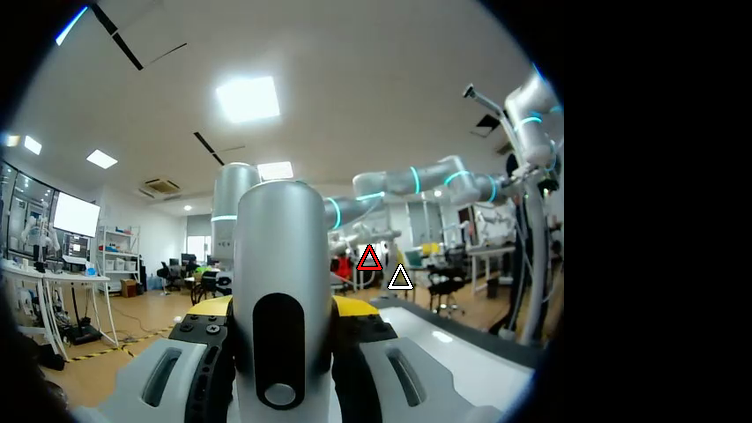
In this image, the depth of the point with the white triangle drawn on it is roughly 10.8 feet.
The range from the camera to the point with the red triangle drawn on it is 14.8 feet.
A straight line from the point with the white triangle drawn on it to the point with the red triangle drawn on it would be 4.2 feet long.
